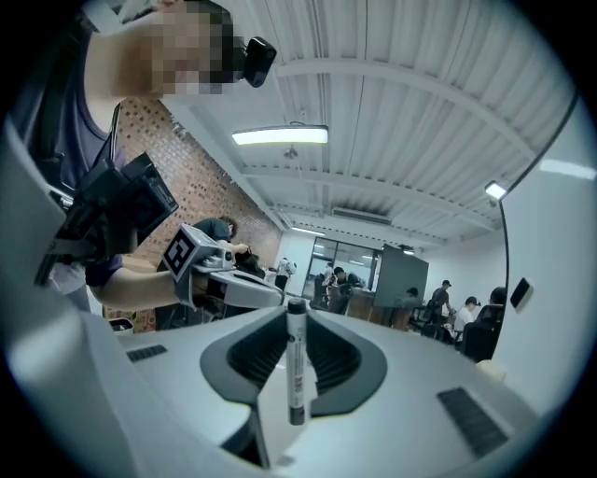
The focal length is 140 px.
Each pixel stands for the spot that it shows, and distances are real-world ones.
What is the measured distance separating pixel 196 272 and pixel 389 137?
218.8cm

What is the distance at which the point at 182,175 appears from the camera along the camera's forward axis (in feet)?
5.057

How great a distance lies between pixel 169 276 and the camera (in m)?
0.156

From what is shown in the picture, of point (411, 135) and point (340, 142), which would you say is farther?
point (340, 142)

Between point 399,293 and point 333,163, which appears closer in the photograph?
point 399,293

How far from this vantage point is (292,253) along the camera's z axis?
4984 millimetres

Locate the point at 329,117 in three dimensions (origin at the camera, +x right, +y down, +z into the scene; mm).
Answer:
(385, -1446, 1371)

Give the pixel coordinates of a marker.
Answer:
(297, 365)

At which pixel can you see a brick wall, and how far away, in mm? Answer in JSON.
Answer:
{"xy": [186, 168], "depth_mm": 1561}

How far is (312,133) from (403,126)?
1.101 m

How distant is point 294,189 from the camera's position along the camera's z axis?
3257 millimetres

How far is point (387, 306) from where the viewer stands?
1428 millimetres

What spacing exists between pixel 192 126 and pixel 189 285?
2440 millimetres

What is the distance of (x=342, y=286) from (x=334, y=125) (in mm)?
1990

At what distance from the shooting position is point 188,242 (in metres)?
0.165

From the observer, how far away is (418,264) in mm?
1671

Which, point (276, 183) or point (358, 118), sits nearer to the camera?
point (358, 118)

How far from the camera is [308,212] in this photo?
3.986m

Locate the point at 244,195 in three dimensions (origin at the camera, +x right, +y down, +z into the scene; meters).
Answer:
(-1.217, -0.958, 3.057)
